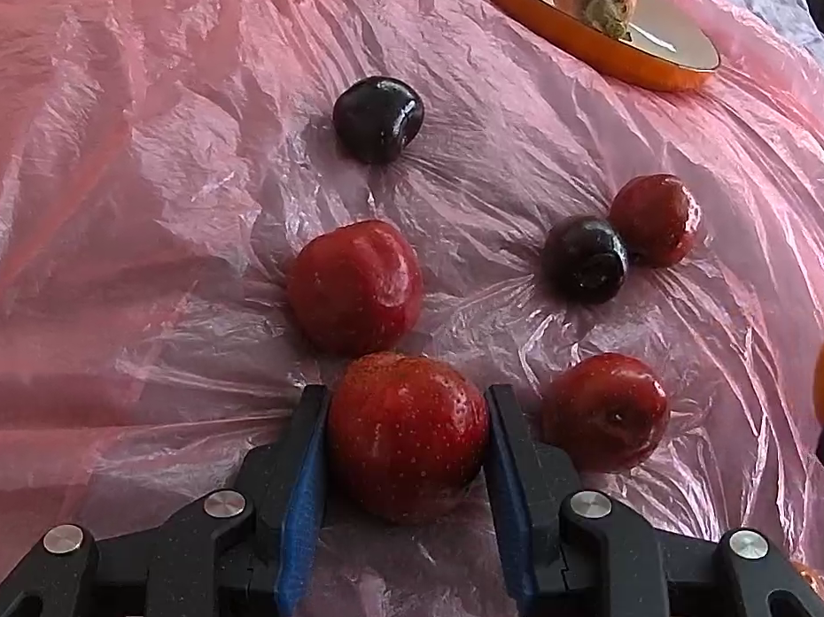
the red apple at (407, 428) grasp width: 30 mm
